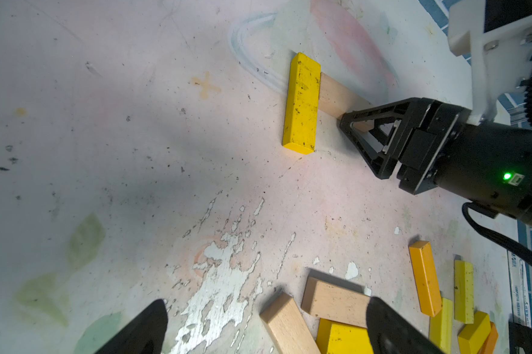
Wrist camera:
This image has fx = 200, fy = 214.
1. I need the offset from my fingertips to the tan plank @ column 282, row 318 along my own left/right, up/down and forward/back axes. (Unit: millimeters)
right: 13, down: 81 and forward: 43
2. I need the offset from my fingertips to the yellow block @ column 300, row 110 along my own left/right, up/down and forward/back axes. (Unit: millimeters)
right: 33, up: 60 and forward: 145
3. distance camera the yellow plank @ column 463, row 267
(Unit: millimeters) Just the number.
334
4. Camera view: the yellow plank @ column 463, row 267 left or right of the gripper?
right
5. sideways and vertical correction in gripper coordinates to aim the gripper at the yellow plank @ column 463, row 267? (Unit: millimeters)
right: 325 and down: 175
